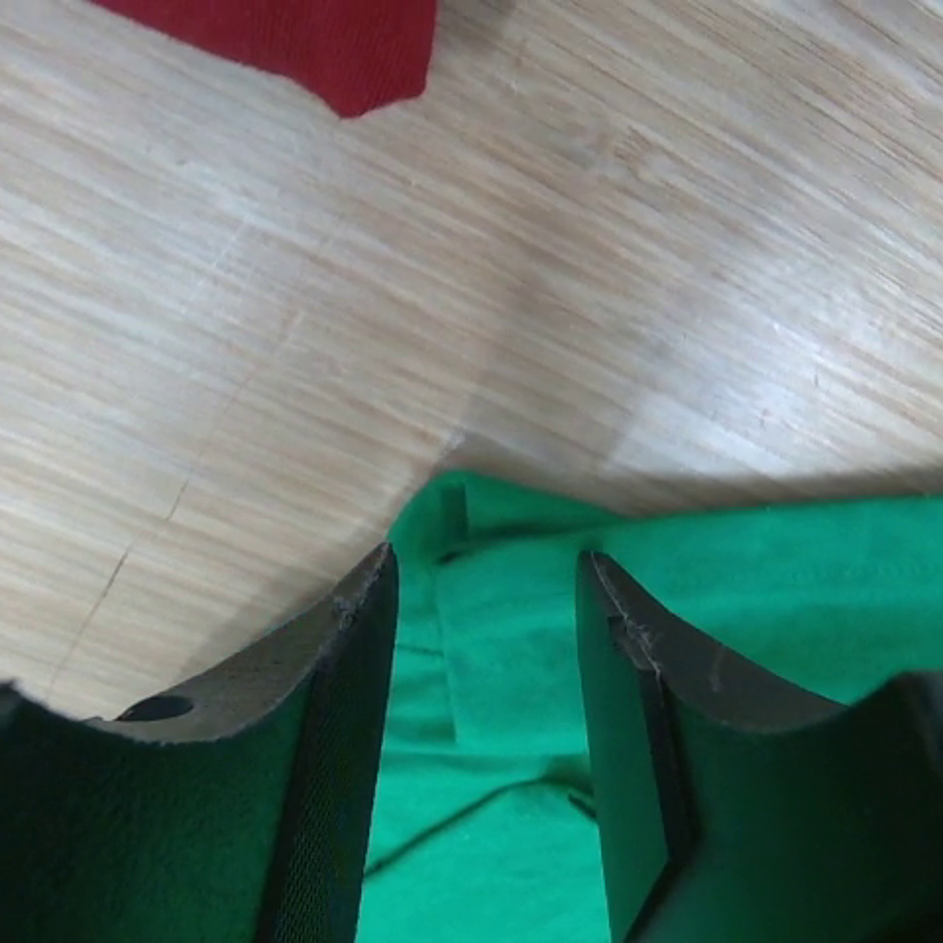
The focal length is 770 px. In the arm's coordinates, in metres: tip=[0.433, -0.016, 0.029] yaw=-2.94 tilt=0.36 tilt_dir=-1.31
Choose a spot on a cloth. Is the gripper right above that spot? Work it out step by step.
Cloth: pixel (360, 54)
Going straight down, the gripper lands at: (492, 552)
Offset right in the picture ≈ -0.015 m
Offset up in the picture ≈ 0.088 m
Picture right, in the arm's axes = (cos(yaw), sin(yaw)) = (cos(-2.94), sin(-2.94)) = (-0.980, -0.200)
Picture up, in the arm's axes = (-sin(yaw), cos(yaw)) = (0.200, -0.980)
Move = offset right · picture right + offset up · picture up = -0.015 · (-0.980, -0.200) + 0.088 · (0.200, -0.980) = (0.032, -0.083) m
Goal = tip + move = (0.433, -0.016) + (0.032, -0.083) = (0.465, -0.099) m
Distance to move = √(0.032² + (-0.083)²) = 0.089 m
Lined up (within 0.02 m)? 0.089 ≥ 0.02, so no
